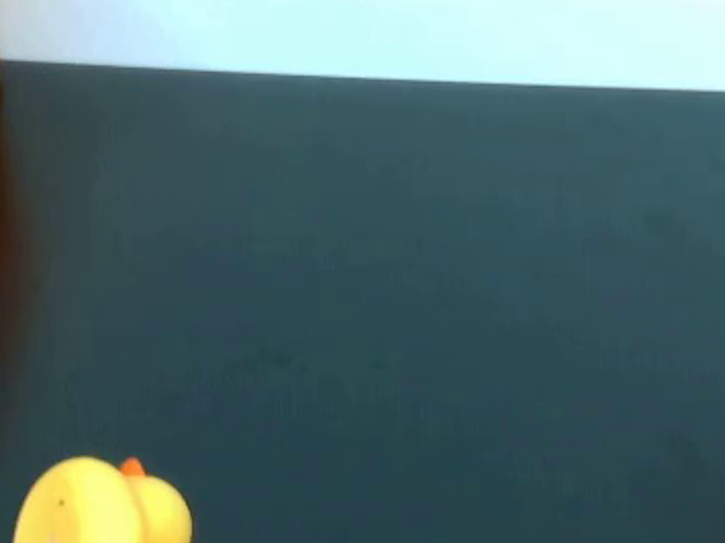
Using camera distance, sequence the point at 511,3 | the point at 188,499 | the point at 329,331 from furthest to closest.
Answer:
the point at 511,3 → the point at 329,331 → the point at 188,499

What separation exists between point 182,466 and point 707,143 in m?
0.319

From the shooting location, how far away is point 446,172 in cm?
55.4

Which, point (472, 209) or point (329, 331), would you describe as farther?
point (472, 209)

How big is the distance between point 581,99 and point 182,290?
0.248 m

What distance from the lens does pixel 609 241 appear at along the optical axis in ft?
1.713

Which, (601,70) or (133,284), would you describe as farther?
(601,70)

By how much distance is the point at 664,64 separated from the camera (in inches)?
25.14

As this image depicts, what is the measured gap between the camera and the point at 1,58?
60.9 cm

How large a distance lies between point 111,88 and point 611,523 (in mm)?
321

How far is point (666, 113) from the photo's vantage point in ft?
2.017

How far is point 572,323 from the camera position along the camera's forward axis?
47.6 centimetres

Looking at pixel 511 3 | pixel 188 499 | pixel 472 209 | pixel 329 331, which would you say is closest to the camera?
pixel 188 499

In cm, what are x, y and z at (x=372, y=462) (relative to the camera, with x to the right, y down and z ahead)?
(0.4, 6.3, 40.6)

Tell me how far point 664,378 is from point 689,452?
1.46 inches

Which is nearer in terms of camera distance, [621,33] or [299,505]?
[299,505]

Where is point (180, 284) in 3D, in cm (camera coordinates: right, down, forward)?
(-7.0, 0.5, 47.3)

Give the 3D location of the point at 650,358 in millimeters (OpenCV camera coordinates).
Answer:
(106, 32, 463)

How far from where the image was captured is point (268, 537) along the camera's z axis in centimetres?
37.6

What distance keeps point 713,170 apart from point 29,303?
311mm

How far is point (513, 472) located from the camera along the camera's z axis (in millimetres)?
409

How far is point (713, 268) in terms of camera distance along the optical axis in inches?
20.25

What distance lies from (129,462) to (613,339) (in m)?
0.198
